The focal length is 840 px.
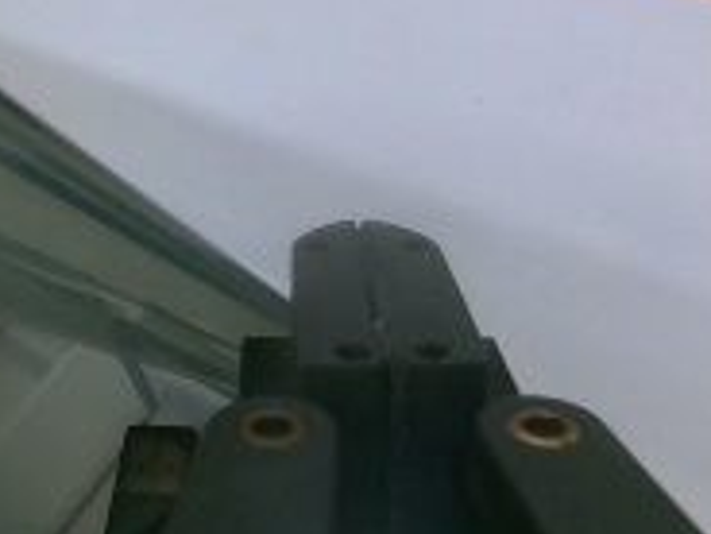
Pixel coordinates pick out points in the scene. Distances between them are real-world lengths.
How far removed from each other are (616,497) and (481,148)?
0.176 meters

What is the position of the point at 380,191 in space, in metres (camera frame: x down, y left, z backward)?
(-0.020, -0.006, -0.224)

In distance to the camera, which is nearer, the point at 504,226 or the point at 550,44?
the point at 504,226

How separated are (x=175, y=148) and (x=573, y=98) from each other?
0.114 meters

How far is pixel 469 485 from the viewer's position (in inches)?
2.87

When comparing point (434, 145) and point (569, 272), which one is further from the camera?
point (434, 145)

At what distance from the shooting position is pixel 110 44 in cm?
26.5

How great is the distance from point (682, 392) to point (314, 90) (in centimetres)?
12.8

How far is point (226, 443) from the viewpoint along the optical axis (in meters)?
0.068

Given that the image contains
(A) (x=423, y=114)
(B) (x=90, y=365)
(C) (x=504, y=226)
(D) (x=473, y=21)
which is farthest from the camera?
(D) (x=473, y=21)

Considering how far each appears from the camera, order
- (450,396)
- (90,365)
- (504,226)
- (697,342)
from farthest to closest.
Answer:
(504,226)
(697,342)
(90,365)
(450,396)

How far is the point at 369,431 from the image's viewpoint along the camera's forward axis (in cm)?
8.0

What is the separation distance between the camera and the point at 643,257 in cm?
21.0

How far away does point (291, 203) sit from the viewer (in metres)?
0.223

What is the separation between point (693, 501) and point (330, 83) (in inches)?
5.75

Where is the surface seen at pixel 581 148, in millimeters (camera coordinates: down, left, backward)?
(-32, -60, -231)

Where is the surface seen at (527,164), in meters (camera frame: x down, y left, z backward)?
(-0.028, -0.045, -0.228)

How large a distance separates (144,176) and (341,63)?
7.0cm

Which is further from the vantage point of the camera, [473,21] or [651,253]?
[473,21]

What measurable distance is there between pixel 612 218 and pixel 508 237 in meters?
0.027

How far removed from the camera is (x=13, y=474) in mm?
148

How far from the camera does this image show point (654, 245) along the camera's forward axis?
0.212 m

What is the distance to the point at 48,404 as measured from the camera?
0.490 ft
